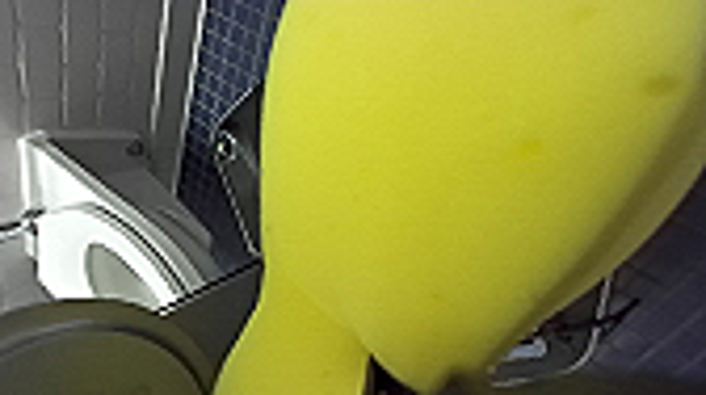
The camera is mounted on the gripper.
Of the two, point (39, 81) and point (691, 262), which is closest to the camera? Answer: Point (691, 262)
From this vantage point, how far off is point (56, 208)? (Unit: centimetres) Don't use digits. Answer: Eighty-six centimetres
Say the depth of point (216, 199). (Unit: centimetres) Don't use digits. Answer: One hundred twenty-one centimetres
